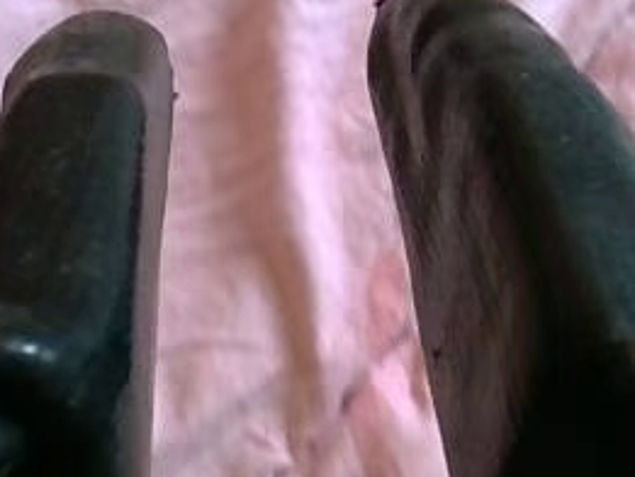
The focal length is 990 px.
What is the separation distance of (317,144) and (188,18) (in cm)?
5.6

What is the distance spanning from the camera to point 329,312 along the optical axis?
0.27 m

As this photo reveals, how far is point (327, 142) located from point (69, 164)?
0.698 ft

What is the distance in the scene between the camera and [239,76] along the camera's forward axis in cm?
28.5

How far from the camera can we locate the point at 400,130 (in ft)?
0.32

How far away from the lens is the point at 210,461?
0.26 metres

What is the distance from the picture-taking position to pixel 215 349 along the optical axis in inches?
10.60

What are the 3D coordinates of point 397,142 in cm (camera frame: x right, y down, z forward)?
(0.8, -1.0, 9.8)

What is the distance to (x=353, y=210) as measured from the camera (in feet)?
0.91

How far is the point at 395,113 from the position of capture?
3.85 inches

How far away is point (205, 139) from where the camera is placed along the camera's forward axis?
28.2cm

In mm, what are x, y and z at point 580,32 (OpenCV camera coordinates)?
(80, -64, 299)

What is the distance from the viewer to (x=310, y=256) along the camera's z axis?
0.27 m

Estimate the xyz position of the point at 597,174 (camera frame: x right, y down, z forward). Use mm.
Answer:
(19, -5, 69)
